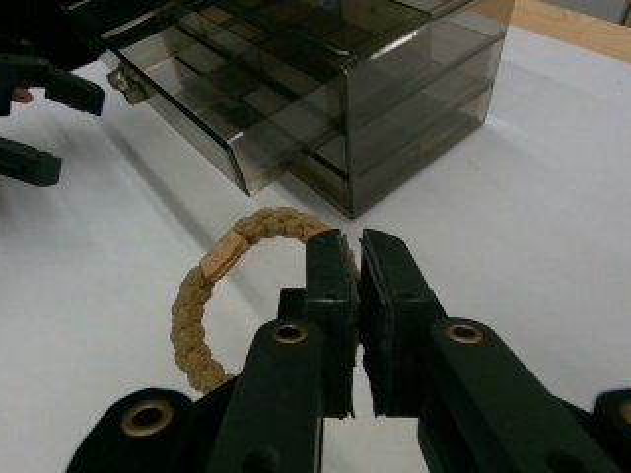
Checking: how far is the spot at pixel <491, 207> from my camera right now? Answer: 26.8 centimeters.
Please estimate how far the spot at pixel <269, 178> lies from the spot at pixel <491, 207>. Answer: 14.8 centimeters.
Next, the distance between the spot at pixel <574, 58> and the spot at pixel <46, 205>. Answer: 43.7 centimeters.
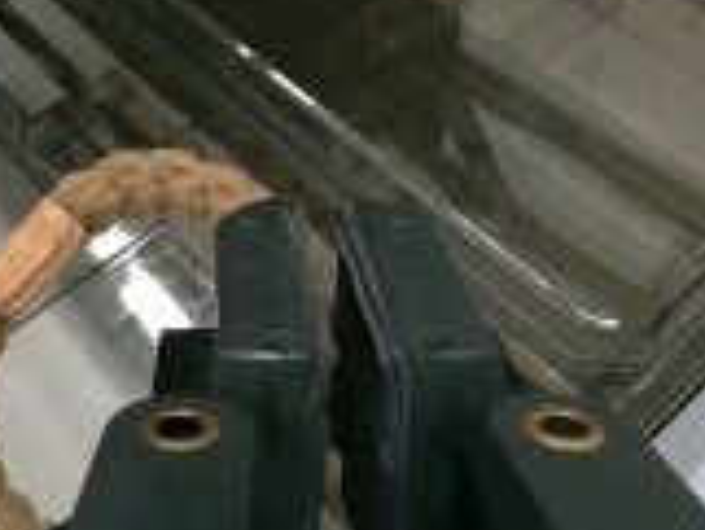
Checking: how far is the spot at pixel <291, 313> from my camera right now? Answer: 8.4 centimeters.
Please estimate how far the spot at pixel <32, 72> lies from the spot at pixel <291, 313>. Answer: 14.0 centimeters.
Next, the distance between the spot at pixel <659, 427> and the spot at pixel <269, 409>. Answer: 4.7 centimeters.
